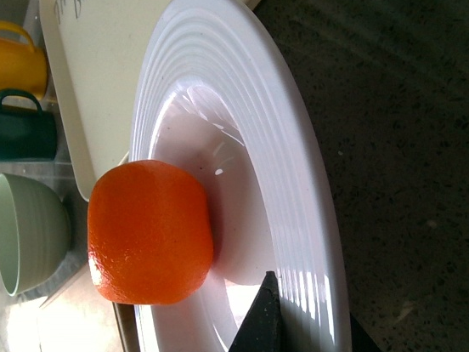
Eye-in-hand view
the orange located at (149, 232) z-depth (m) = 0.141
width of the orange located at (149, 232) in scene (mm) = 53
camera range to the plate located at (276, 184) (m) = 0.076
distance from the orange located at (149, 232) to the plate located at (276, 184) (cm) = 8.5
